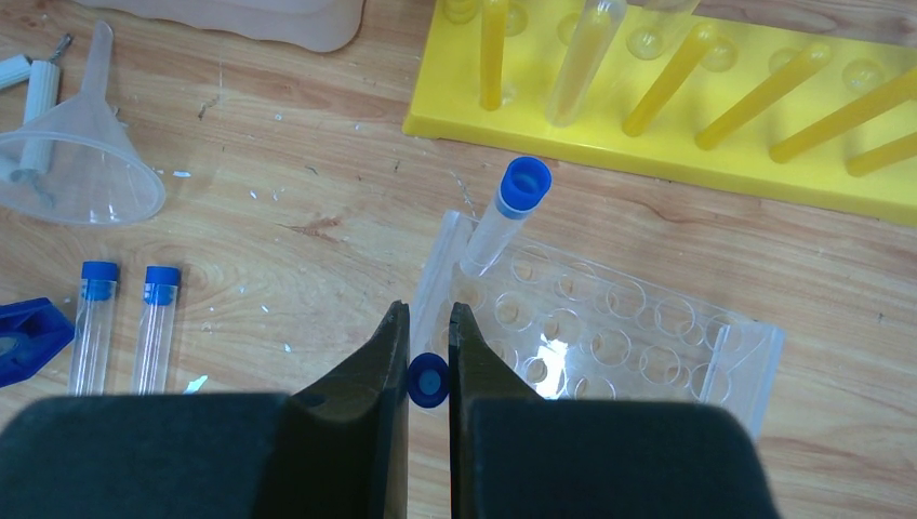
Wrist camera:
The sideways direction that takes the gripper away from the yellow rack at 757,141 is left.
The vertical direction in the picture that takes the blue-capped tube at 428,381 to the yellow rack at 757,141 is up.
Left/right direction to push the blue-capped tube at 428,381 to the yellow rack at 757,141: right.
the blue-capped tube at 428,381 is the destination; in depth from the camera, the yellow rack at 757,141 goes closer
